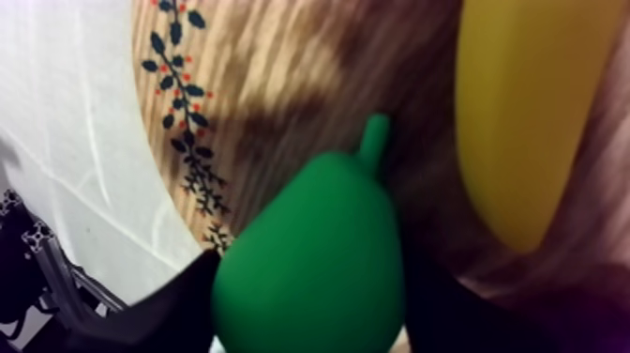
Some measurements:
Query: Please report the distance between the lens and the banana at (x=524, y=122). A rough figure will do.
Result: approximately 6 cm
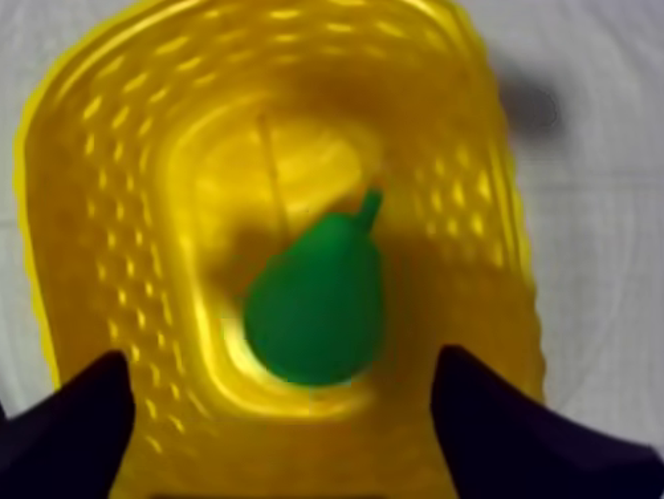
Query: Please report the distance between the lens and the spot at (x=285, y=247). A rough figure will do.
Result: approximately 27 cm
